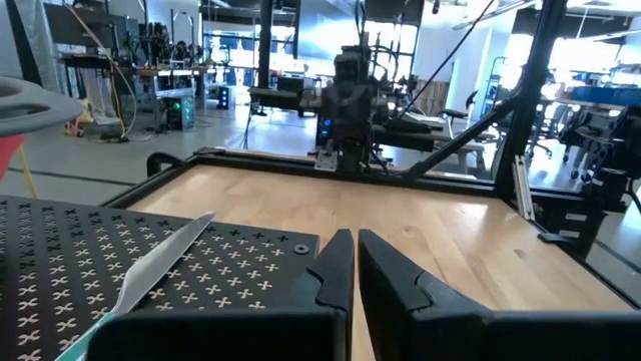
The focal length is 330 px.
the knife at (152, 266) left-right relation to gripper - left
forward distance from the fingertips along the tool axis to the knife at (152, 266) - 4.1 cm
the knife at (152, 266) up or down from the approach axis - down
